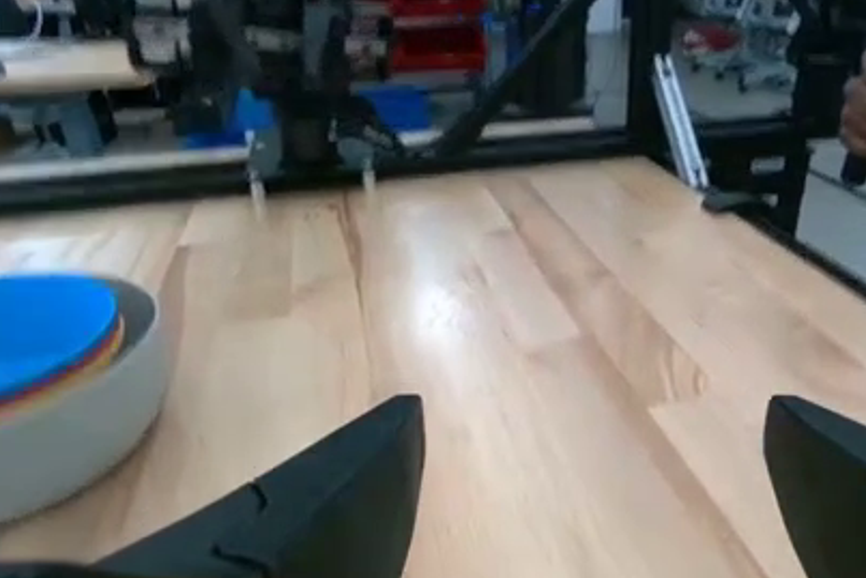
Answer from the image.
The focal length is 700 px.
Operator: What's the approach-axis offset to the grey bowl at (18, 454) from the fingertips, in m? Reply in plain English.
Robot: About 0.152 meters.
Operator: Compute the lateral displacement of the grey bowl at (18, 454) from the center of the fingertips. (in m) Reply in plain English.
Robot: Maybe 0.227 meters left.
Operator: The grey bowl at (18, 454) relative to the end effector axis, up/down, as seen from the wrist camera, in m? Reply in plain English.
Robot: 0.098 meters down in the wrist view.
